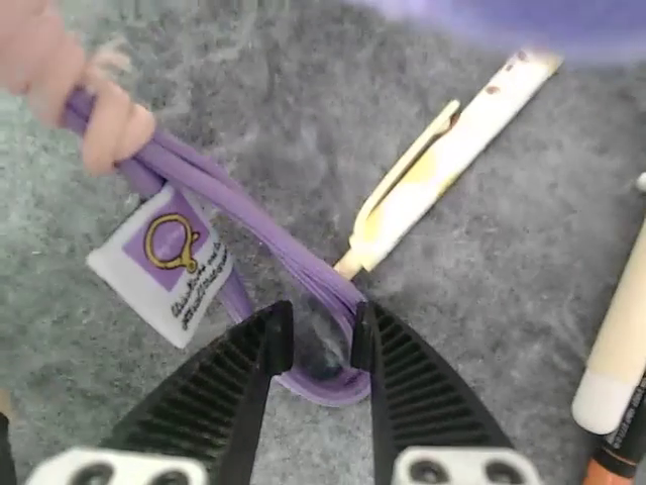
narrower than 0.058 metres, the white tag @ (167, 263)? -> Yes.
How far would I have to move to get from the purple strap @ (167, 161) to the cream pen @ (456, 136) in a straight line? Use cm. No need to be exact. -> 8 centimetres.
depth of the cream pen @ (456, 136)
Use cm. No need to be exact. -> 12 centimetres.
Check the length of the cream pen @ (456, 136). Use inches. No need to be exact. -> 3 inches.
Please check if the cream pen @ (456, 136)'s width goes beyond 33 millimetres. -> No.
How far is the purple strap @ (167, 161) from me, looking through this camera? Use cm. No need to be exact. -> 11 centimetres.
